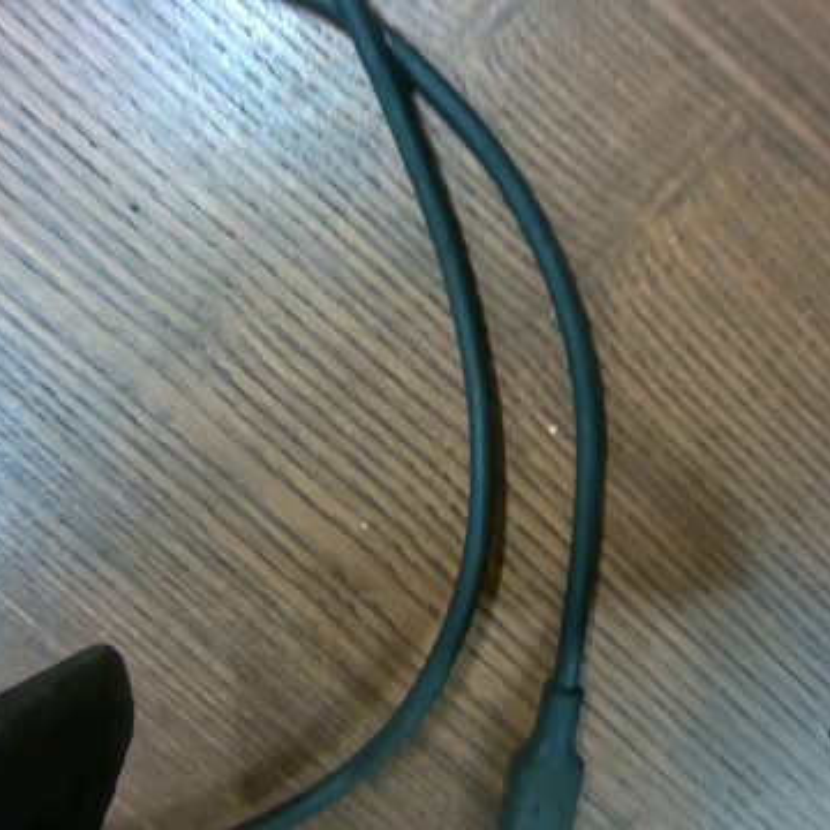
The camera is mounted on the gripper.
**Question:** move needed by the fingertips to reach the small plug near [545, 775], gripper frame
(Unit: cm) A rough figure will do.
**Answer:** right 1 cm, down 3 cm and forward 1 cm

